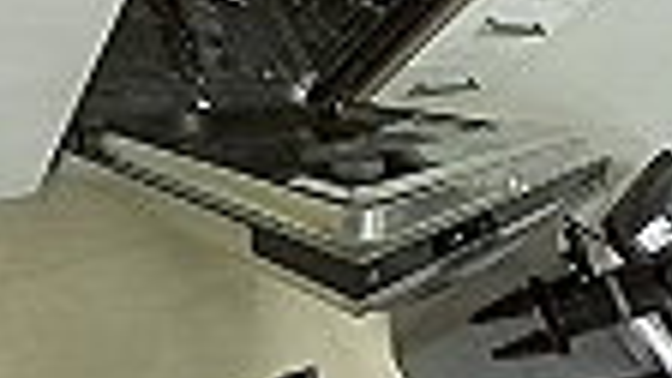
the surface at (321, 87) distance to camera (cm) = 131.1
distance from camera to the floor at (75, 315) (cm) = 101.0
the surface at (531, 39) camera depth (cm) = 133.6
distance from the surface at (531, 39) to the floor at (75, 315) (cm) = 116.9
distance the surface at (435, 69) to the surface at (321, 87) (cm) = 27.7
